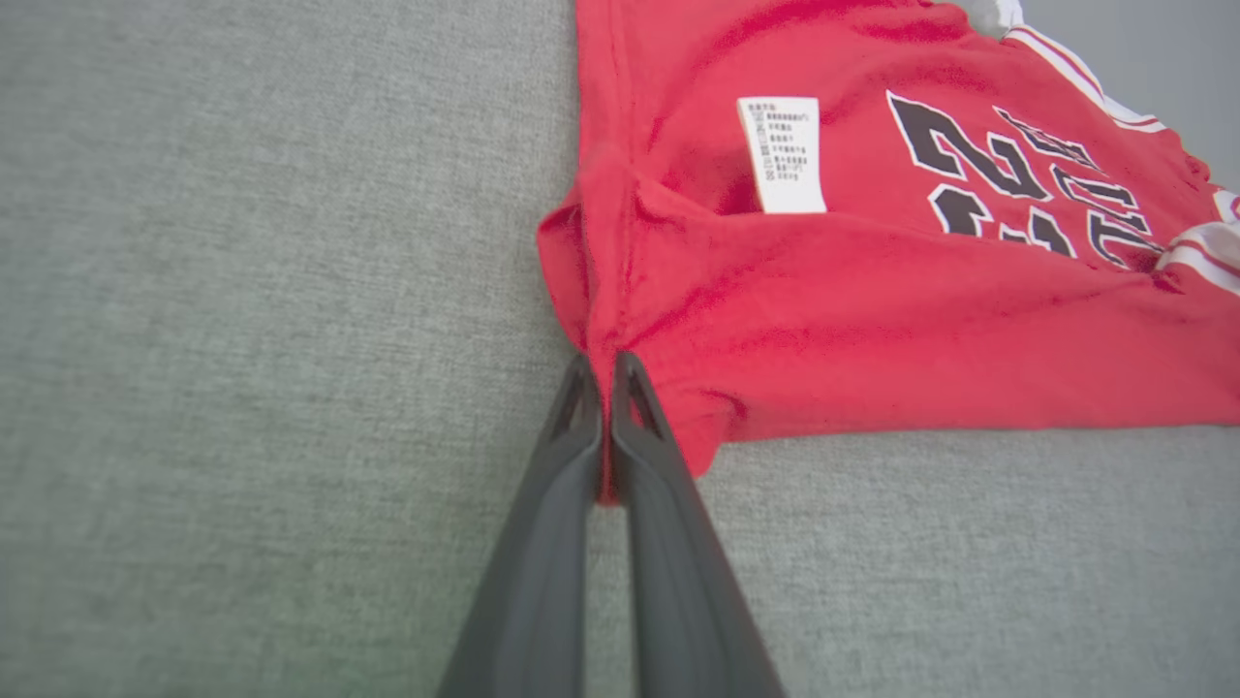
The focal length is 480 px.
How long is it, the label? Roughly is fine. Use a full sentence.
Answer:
Tip to tip, the label measures about 0.04 metres.
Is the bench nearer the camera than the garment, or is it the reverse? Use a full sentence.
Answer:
Checking the bench against the garment, the one with less depth is the bench.
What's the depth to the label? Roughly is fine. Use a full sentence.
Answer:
Judging by eye, the label is 0.14 metres from the camera.
